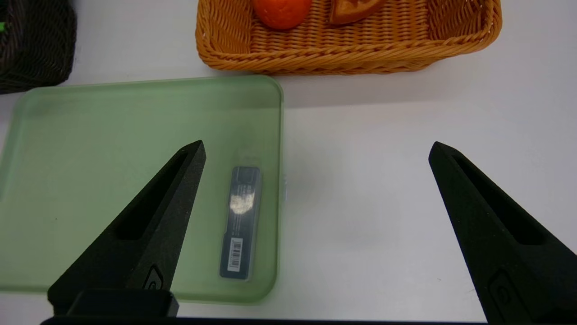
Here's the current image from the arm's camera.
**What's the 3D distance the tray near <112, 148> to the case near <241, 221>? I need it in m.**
0.207 m

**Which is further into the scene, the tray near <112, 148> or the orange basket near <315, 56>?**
the tray

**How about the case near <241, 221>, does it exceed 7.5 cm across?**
nope

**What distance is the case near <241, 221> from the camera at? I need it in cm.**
32.0 cm

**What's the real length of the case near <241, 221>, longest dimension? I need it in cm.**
12.1 cm

